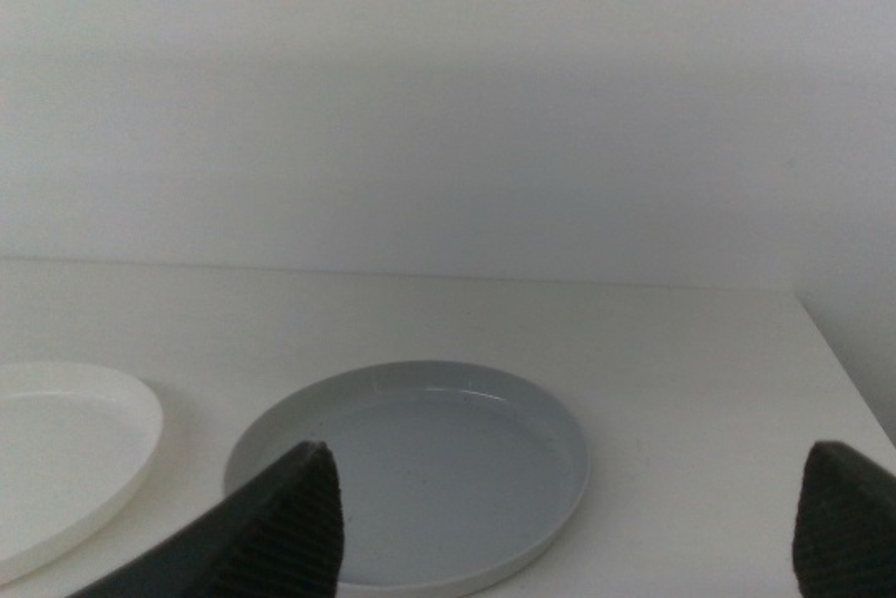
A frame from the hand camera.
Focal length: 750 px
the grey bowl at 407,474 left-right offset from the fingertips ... left by 72 millimetres
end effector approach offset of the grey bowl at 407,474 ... 246 millimetres
